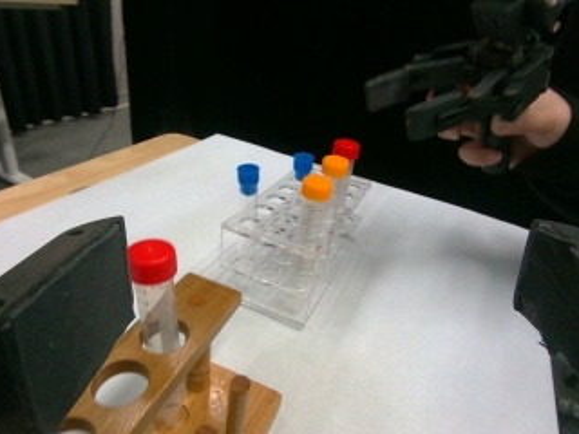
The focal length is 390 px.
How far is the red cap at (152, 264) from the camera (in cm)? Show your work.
True size: about 1.9 cm
Edges: (152, 239), (152, 283)
Size in the image = 283 - 239 = 44 px
Distance from the camera = focal length * true size / size in the image = 390 * 1.9 / 44 = 16.8 cm
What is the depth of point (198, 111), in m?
1.434
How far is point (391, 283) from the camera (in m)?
0.380
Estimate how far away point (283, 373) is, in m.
0.277
